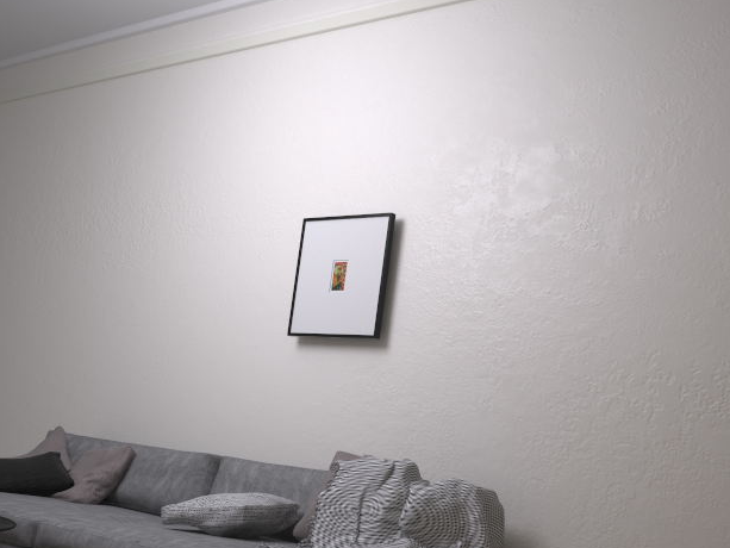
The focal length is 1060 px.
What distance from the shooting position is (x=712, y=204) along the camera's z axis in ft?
12.4

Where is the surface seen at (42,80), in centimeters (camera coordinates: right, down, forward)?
(-211, -126, 733)

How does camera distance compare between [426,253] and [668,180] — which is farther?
[426,253]

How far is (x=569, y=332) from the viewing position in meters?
4.09

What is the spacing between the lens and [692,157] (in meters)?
3.89

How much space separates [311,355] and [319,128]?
1.15 metres

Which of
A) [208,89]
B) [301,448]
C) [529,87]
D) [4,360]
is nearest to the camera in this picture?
[529,87]

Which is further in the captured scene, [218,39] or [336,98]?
[218,39]

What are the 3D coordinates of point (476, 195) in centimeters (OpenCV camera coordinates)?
(48, -34, 457)

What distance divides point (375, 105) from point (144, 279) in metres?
1.82

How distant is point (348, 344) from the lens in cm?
491

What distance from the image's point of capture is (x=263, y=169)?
5588 mm

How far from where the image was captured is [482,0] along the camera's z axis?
478 centimetres

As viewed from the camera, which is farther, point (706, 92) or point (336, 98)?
point (336, 98)

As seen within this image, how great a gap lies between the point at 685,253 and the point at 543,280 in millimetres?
627

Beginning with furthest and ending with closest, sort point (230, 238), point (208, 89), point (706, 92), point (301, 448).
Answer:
point (208, 89) > point (230, 238) > point (301, 448) > point (706, 92)

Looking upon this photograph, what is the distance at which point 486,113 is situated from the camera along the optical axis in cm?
463

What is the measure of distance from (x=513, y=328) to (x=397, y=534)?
1.00 metres

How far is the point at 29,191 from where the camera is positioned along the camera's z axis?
23.5ft

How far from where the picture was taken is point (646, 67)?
411 cm

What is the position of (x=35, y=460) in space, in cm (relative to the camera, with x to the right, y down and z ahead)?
(-159, 91, 528)

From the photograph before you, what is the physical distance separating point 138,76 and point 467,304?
3025 millimetres

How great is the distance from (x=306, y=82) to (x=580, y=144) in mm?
1760
